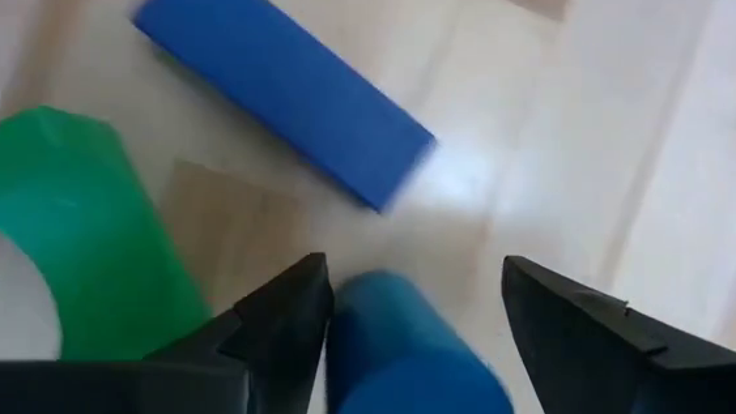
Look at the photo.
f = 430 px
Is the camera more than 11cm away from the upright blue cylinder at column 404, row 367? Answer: no
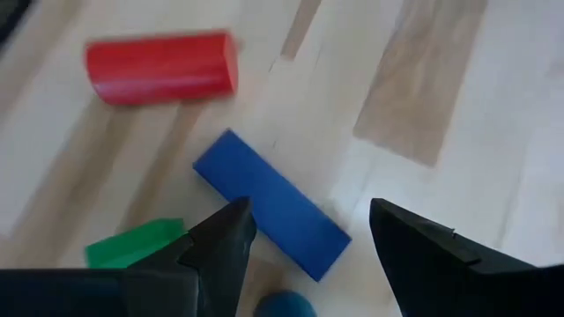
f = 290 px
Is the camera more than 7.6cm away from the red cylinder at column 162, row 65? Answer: yes
